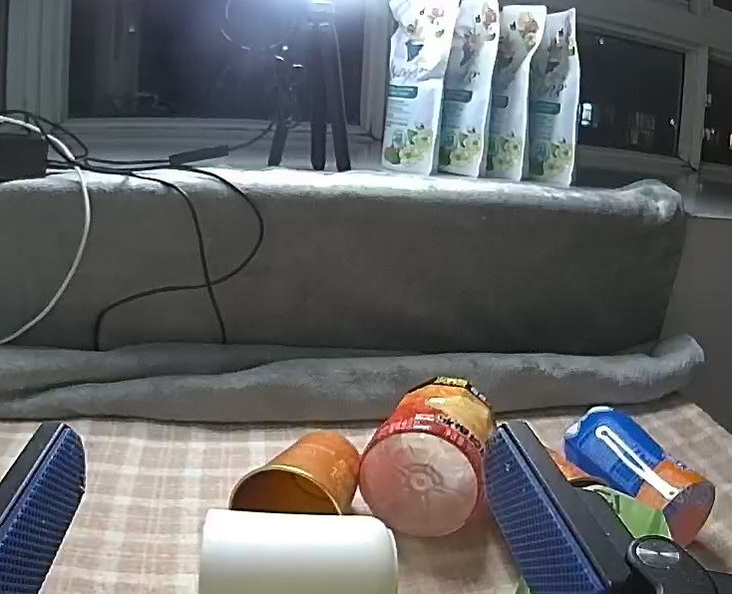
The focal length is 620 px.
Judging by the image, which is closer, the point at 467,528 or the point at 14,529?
the point at 14,529

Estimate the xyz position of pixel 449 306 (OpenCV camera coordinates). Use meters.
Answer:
(0.078, 0.009, 0.574)

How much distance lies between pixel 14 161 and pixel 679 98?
1577 mm

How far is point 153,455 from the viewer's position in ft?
1.457

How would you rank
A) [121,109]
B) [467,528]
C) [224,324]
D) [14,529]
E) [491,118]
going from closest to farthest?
[14,529] < [467,528] < [224,324] < [491,118] < [121,109]

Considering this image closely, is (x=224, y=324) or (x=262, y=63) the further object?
(x=262, y=63)

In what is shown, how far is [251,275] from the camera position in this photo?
523mm

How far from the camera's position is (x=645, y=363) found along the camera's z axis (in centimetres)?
58.0

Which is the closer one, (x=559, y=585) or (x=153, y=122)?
(x=559, y=585)

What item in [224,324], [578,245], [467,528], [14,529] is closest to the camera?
[14,529]

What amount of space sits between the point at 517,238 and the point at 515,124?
8.51 inches

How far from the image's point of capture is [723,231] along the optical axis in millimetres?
629

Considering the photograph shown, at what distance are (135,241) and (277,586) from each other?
0.330m

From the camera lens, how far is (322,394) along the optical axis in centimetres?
51.4

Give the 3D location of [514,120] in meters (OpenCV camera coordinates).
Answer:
(0.185, -0.213, 0.717)

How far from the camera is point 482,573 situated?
0.359 meters

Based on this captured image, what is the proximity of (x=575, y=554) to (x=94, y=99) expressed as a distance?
131.6 centimetres

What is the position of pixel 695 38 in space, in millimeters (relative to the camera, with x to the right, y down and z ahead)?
(900, -661, 1360)

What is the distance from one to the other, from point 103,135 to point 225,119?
0.263 meters

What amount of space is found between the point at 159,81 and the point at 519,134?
816 millimetres

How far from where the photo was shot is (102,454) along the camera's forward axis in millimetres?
432

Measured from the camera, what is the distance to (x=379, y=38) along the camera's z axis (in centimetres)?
121.5

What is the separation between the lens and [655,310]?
0.636m
